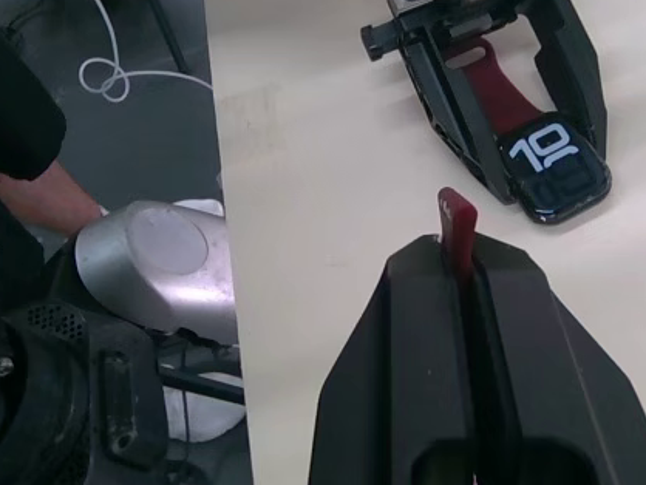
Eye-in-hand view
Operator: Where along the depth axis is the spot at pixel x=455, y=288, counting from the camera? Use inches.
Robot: 3.0in.
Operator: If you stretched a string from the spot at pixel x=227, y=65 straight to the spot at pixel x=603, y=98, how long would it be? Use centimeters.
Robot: 18.1cm.
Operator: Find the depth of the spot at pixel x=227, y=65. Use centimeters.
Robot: 30.8cm.
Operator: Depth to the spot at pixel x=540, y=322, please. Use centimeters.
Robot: 6.8cm.
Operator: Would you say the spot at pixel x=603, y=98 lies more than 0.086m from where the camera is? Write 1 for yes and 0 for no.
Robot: 1
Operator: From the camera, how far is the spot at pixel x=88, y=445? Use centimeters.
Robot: 28.2cm.
